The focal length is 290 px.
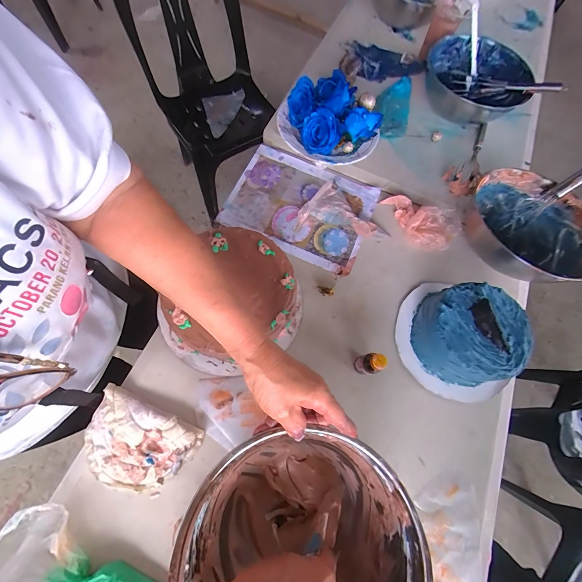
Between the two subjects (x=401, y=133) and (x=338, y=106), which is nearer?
(x=338, y=106)

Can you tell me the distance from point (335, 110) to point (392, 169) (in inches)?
6.67

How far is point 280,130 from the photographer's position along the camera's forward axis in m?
0.610

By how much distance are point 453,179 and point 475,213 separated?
9.9 centimetres

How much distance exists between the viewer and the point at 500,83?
64.8cm

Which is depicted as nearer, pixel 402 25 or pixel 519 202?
pixel 519 202

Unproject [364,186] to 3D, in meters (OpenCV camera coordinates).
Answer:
(0.156, -0.221, 0.610)

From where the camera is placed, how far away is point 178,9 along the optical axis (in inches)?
36.38

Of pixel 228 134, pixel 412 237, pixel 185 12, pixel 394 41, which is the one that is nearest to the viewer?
pixel 412 237

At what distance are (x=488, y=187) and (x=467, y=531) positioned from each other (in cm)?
66.7

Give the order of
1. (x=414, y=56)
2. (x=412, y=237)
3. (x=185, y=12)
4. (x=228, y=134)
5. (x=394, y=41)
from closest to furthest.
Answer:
(x=412, y=237), (x=414, y=56), (x=394, y=41), (x=185, y=12), (x=228, y=134)

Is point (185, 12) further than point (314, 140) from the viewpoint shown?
Yes

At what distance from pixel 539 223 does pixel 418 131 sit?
0.336m

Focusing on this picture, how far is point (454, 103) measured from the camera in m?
0.654

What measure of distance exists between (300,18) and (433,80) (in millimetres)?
1886

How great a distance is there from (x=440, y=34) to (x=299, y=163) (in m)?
0.538

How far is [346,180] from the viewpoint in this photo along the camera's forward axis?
2.004 feet

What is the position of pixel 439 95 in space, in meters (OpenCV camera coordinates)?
(0.344, -0.452, 0.667)

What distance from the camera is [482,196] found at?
584mm

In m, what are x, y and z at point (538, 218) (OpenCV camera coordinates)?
(0.491, -0.143, 0.572)

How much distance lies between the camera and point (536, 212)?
56.3 centimetres

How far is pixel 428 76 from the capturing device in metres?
0.668

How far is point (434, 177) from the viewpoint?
636 mm
